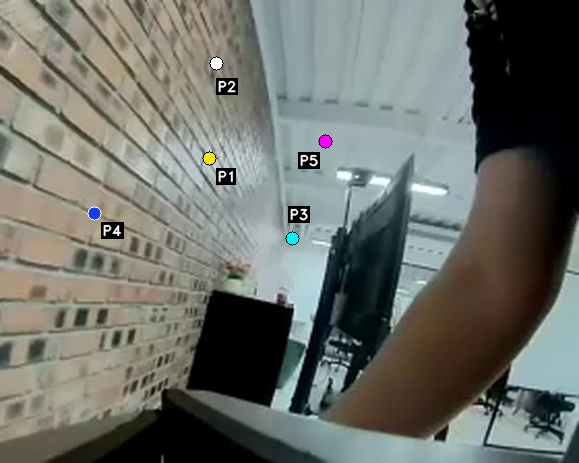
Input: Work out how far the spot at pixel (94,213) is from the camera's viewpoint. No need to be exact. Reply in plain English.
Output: The spot at pixel (94,213) has a depth from the camera of 521 millimetres.
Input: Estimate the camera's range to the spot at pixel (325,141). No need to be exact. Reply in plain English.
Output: The estimated depth of the spot at pixel (325,141) from the camera is 3907 millimetres.
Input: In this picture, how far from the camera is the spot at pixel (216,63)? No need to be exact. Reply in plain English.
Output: Seen from the camera, the spot at pixel (216,63) lies at a depth of 1098 millimetres.
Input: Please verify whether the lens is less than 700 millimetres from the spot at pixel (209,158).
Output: no
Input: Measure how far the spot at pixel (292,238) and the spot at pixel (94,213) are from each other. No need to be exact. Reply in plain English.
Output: As the crow flies, the spot at pixel (292,238) to the spot at pixel (94,213) is 5138 millimetres.
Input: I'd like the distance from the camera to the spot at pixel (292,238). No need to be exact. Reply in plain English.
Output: The distance between the lens and the spot at pixel (292,238) is 5639 millimetres.
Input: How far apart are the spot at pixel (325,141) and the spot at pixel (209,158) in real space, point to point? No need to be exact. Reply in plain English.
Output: The vector from the spot at pixel (325,141) to the spot at pixel (209,158) has a length of 2928 millimetres.
